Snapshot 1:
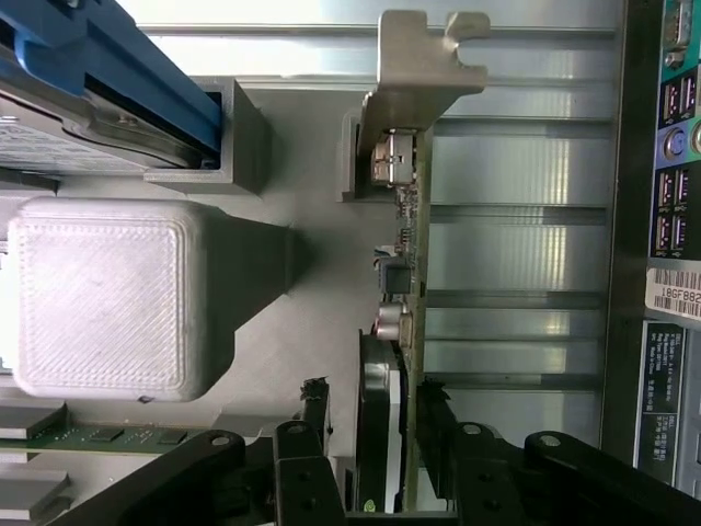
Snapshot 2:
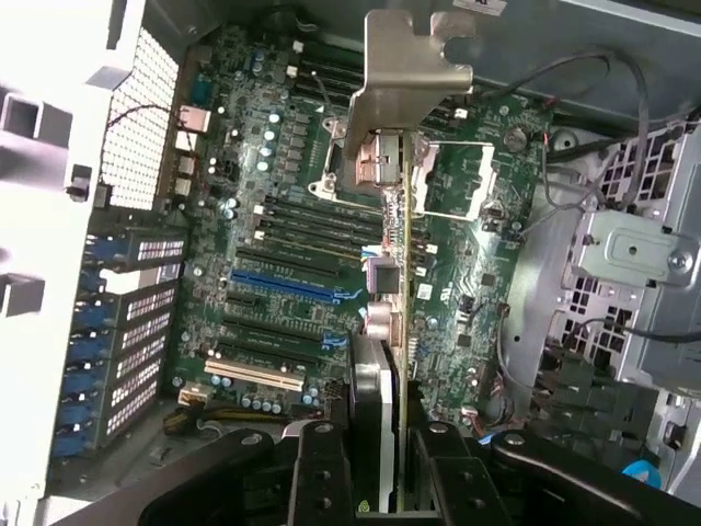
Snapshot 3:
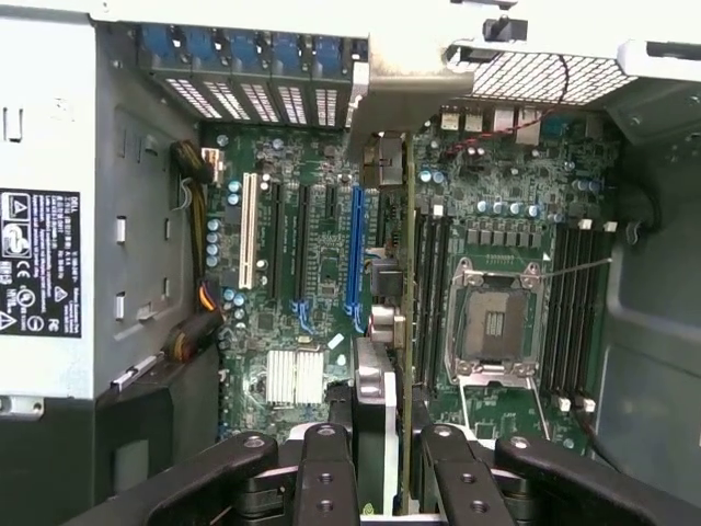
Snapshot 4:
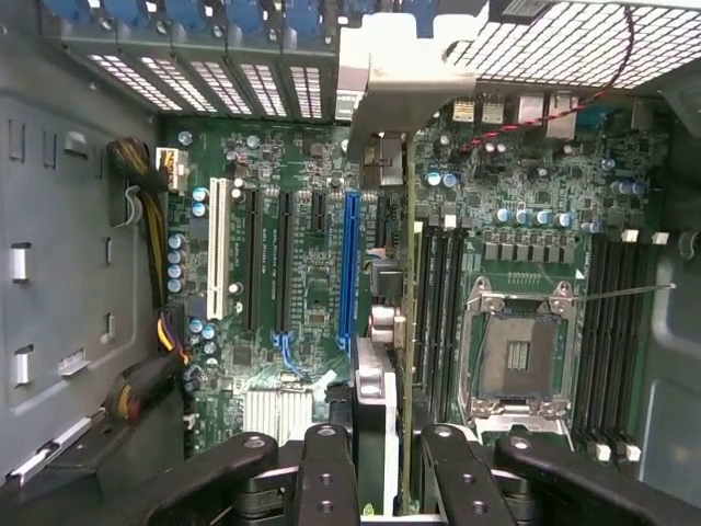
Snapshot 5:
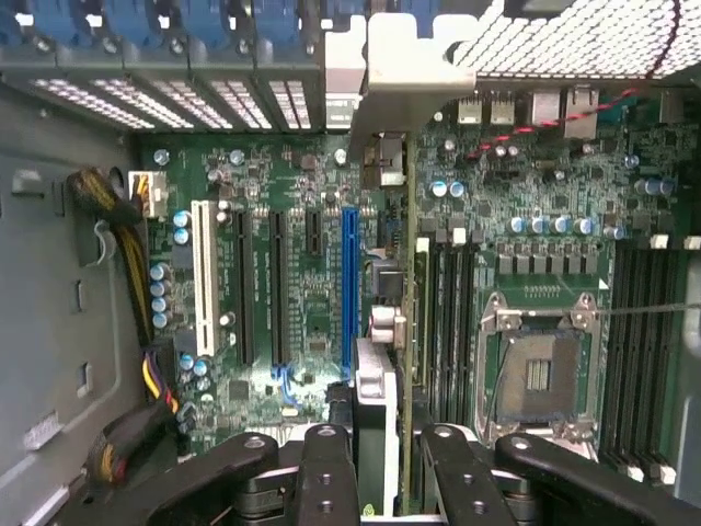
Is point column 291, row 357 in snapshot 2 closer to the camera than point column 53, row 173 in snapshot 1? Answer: no
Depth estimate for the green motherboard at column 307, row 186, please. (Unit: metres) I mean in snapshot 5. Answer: 0.245
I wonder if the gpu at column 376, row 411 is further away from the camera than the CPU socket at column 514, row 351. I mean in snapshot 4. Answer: no
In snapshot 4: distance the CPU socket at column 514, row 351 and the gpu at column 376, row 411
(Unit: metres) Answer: 0.196
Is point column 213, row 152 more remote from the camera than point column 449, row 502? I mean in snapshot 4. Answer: yes
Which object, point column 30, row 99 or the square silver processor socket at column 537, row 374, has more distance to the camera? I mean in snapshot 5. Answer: square silver processor socket at column 537, row 374
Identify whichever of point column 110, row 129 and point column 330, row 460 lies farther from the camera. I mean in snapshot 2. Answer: point column 110, row 129
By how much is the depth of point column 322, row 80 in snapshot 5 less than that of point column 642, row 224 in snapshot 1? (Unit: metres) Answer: 0.032
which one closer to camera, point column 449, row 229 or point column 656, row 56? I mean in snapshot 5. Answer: point column 656, row 56
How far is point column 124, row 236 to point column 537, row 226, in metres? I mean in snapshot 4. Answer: 0.248
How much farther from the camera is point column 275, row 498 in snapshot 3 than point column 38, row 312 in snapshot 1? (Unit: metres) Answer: 0.038
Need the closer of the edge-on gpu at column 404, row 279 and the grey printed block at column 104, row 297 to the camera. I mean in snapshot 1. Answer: grey printed block
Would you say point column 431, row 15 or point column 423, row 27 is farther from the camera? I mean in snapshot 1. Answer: point column 431, row 15
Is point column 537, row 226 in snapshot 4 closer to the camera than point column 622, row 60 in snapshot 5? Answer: no
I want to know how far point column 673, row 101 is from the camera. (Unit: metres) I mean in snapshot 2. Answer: 0.323
